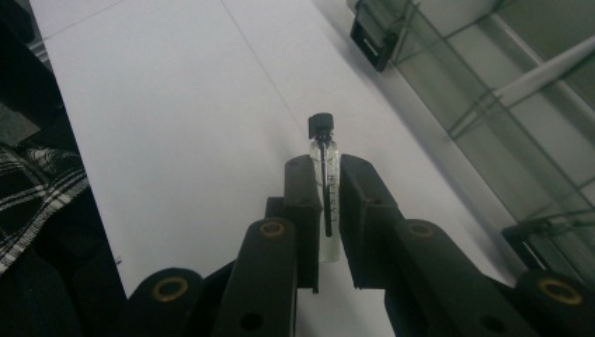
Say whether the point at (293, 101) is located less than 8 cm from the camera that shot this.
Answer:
no
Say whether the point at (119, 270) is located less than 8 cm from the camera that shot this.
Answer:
no
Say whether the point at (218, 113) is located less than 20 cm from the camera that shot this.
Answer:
yes
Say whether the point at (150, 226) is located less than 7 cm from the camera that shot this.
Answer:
no
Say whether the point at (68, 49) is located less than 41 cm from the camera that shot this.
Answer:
yes
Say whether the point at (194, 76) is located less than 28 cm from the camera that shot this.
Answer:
yes
